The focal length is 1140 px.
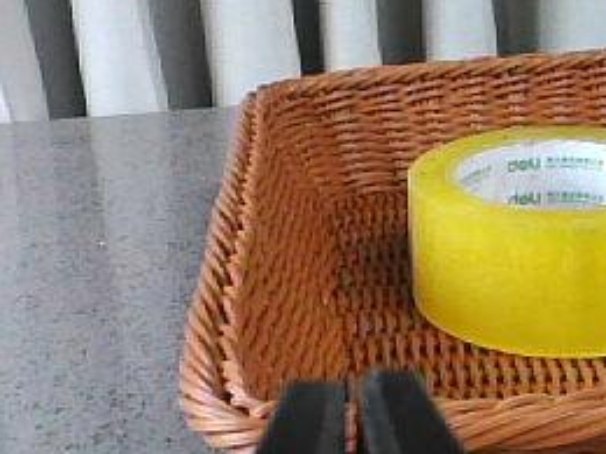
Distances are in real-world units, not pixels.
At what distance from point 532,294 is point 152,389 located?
142 millimetres

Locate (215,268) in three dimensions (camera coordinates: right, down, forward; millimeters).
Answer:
(-27, 13, 357)

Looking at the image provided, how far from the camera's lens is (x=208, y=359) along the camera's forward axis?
30.2cm

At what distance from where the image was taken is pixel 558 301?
0.39m

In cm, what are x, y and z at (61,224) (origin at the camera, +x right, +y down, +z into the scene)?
(-12.3, -0.2, 59.7)

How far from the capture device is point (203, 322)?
1.061 feet

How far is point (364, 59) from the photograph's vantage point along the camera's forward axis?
0.78 meters

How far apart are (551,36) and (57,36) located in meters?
0.34

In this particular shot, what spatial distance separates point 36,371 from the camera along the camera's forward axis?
0.45m

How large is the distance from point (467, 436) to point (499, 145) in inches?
8.30

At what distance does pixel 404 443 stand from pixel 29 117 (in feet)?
2.43

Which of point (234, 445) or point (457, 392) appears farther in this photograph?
point (457, 392)

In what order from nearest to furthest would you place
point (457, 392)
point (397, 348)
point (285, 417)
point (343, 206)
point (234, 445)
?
point (285, 417), point (234, 445), point (457, 392), point (397, 348), point (343, 206)

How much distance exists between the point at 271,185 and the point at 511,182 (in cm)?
9.5

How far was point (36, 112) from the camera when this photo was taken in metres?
0.81

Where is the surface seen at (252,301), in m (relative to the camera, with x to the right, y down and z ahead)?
(-0.015, 0.022, 0.346)

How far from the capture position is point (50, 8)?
0.80 metres

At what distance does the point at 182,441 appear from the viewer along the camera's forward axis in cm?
38.8

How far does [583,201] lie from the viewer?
17.74 inches

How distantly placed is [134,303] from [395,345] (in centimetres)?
12.9

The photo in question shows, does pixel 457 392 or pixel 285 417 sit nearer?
pixel 285 417

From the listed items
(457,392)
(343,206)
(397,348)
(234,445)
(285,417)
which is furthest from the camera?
(343,206)

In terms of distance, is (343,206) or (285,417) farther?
(343,206)
